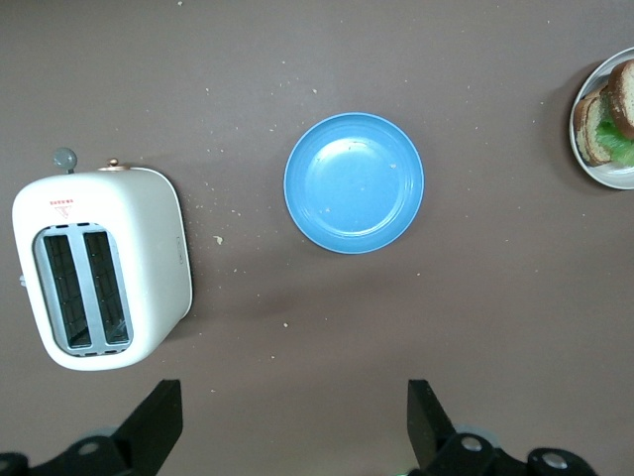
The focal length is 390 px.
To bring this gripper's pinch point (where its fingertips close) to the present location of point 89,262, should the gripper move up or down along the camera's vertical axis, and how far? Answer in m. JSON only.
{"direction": "up", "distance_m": 0.041}

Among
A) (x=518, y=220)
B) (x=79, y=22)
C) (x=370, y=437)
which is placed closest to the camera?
(x=79, y=22)

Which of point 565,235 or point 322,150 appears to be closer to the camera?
point 322,150

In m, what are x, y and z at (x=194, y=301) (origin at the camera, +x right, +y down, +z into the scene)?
(-0.193, 0.092, 0.589)

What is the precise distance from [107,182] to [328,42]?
0.340 meters

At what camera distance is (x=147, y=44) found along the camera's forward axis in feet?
1.681

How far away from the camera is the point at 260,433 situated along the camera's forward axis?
2.102 feet

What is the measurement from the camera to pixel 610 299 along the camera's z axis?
0.626 metres

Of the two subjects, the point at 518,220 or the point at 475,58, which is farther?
the point at 518,220

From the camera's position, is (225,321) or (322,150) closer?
(322,150)

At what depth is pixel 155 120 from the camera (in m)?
0.533

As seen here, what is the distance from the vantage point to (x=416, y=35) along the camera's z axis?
0.528 meters

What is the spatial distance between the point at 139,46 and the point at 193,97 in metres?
0.095

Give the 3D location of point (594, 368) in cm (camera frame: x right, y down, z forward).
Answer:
(46.9, 21.5, 65.0)

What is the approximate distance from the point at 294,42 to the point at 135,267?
0.360 meters

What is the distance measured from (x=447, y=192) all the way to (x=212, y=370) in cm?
46.0

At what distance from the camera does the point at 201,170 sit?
55.0 centimetres

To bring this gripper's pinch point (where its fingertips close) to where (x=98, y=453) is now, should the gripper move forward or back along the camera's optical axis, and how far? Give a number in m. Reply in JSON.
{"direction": "back", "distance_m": 0.064}

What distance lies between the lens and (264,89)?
0.533 meters

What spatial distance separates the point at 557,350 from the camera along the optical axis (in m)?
0.639

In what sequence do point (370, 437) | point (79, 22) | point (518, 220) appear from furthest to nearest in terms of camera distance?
point (370, 437)
point (518, 220)
point (79, 22)

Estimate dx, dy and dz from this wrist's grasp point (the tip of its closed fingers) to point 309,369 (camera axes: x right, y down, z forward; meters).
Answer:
(-0.007, 0.144, 0.457)

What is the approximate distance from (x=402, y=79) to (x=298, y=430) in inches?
22.71

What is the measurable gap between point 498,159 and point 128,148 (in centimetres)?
53.8

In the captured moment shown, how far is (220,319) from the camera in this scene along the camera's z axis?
1.959ft

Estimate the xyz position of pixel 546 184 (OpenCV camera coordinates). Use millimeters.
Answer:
(345, -88, 582)

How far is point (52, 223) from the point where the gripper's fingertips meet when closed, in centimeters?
36.2
